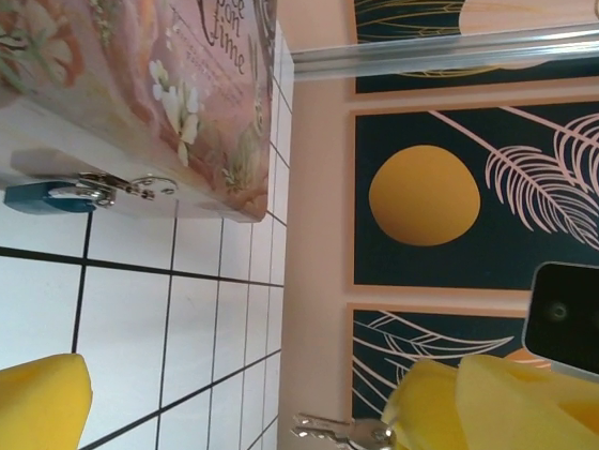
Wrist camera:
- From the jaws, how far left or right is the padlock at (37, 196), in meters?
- 0.085 m to the left.
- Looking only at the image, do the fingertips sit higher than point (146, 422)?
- Yes.
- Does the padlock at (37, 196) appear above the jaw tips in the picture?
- Yes.
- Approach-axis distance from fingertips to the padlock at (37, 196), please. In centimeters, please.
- 7.2 cm.
